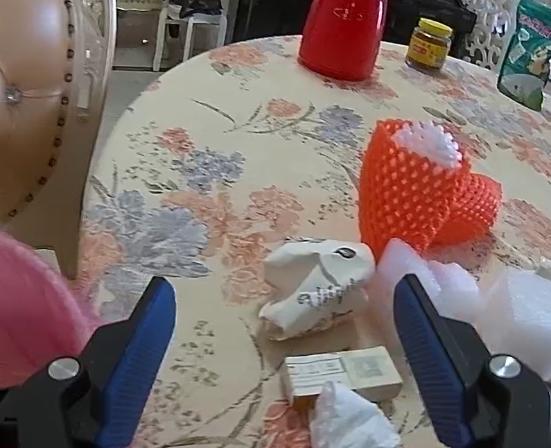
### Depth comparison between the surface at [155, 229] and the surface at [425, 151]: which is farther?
I'd go with the surface at [155, 229].

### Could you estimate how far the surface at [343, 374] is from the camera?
Approximately 23.9cm.

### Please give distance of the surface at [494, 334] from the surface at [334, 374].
The distance is about 11.9cm.

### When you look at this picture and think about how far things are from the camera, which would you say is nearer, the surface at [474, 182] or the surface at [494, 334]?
That would be the surface at [494, 334].

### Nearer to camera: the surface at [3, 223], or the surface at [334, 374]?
The surface at [334, 374], I think.

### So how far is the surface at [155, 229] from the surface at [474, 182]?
They're about 27.9cm apart.

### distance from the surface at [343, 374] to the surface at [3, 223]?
Estimated: 51.3cm.

